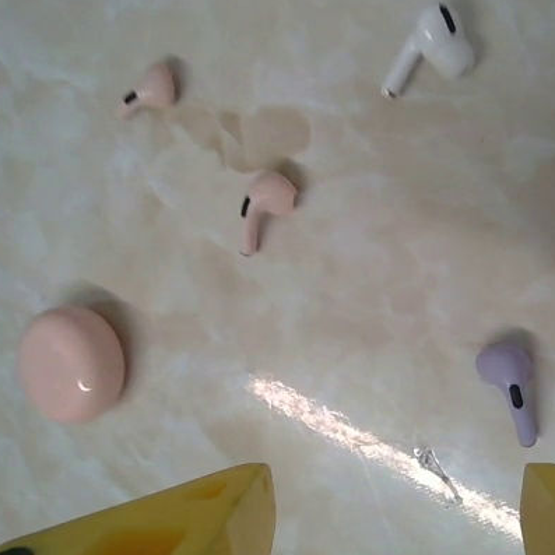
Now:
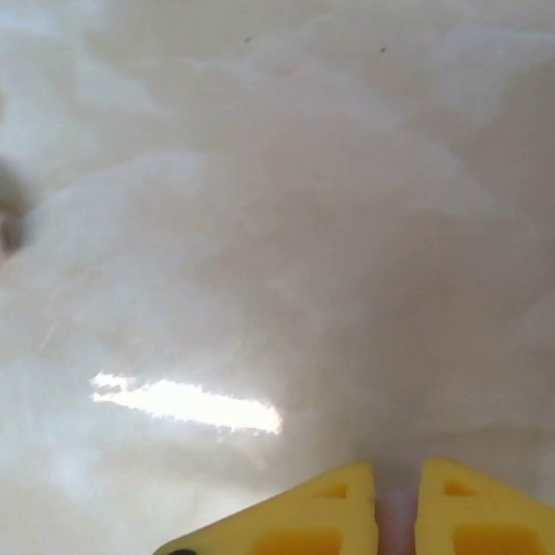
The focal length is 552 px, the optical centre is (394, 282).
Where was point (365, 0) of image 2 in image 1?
[478, 117]
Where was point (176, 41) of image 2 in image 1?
[389, 124]
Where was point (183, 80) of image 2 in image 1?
[388, 142]
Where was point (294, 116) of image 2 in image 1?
[434, 165]
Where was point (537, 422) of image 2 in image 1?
[528, 347]
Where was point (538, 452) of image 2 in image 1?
[527, 365]
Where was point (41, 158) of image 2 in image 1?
[317, 167]
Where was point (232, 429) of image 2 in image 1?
[370, 317]
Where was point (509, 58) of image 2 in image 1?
[542, 152]
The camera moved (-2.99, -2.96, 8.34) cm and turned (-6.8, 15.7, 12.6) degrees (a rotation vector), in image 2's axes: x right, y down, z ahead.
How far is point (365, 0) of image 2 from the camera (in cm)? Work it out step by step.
In image 1: (478, 117)
Lens distortion: small
With the camera's turn undone = (478, 117) rotated by (6.8, -15.7, -12.6) degrees = (280, 43)
Disparity in x = 280 - 365 = -85 px
Pixels from centre = 280 - 394 = -114 px
Depth = (focal length * move right - pixels from centre * move ahead) / disparity = (552 * (-2.99) - (-114) * 8.34) / (-85) = (-1650.48 - (-950.76)) / (-85) = -699.72 / (-85) = 8.2 cm
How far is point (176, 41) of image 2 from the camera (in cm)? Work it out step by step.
In image 1: (389, 124)
Lens distortion: small
With the camera's turn undone = (389, 124) rotated by (6.8, -15.7, -12.6) degrees = (184, 63)
Disparity in y = 63 - 41 = 22 px
Pixels from centre = 63 - 282 = -219 px
Depth = (focal length * move down - pixels from centre * move ahead) / disparity = (552 * (-2.96) - (-219) * 8.34) / 22 = (-1633.92 - (-1826.46)) / 22 = 192.54 / 22 = 8.8 cm
